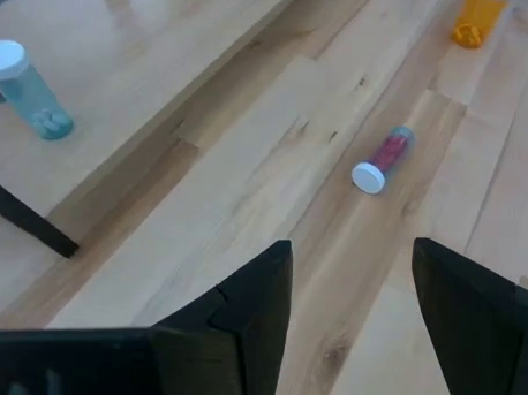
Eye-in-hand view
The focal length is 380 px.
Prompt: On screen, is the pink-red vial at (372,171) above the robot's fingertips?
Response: Yes.

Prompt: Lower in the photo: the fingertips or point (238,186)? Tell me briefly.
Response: In the photo, the fingertips appear lower than point (238,186).

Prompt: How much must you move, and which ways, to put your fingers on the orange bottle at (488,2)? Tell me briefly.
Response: Looks like 0.158m right, 0.106m up and 0.315m forward.

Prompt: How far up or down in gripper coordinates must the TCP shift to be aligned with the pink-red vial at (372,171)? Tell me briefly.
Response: Go 0.028m down.

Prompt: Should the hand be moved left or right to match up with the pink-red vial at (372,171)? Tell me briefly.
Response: Going by the photo, right.

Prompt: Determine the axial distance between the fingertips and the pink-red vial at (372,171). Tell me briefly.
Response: Approximately 0.178m.

